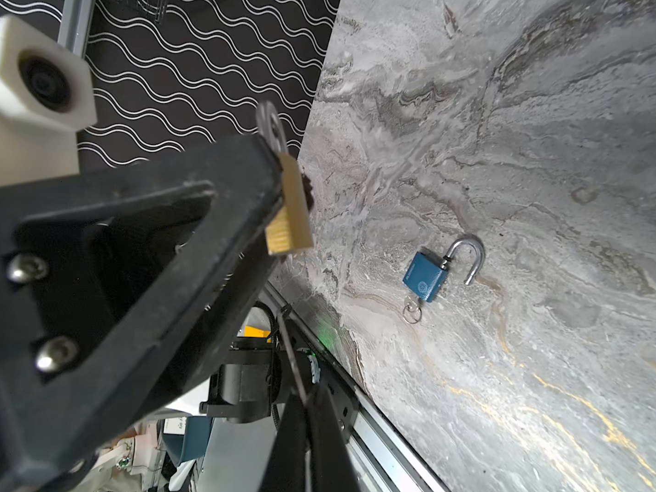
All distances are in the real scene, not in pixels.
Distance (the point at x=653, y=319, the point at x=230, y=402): 36.0 centimeters
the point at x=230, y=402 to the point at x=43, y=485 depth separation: 28.2 centimeters
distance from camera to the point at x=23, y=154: 10.6 centimeters
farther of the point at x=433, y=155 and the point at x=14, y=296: The point at x=433, y=155
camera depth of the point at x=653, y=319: 20.0 centimeters
